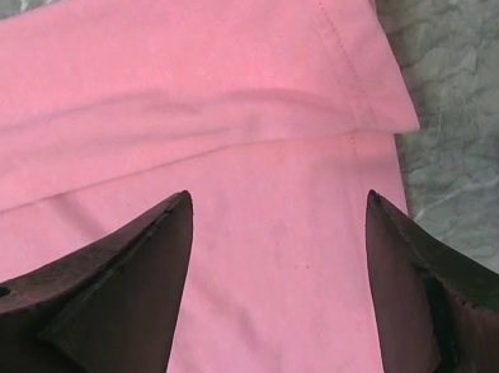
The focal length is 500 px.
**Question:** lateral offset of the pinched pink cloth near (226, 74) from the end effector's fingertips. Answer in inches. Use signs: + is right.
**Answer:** -0.9

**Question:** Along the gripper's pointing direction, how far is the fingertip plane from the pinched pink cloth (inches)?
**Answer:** 3.1

